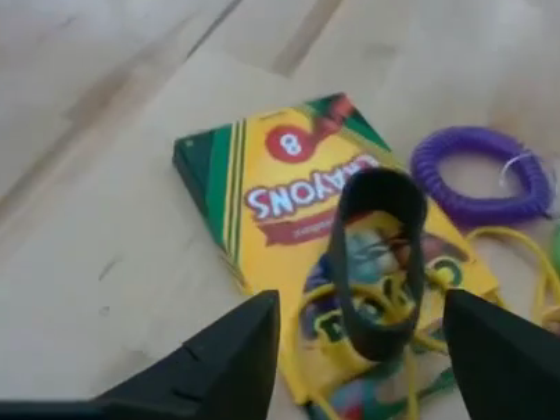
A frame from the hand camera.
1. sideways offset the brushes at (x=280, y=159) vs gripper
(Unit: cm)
not visible
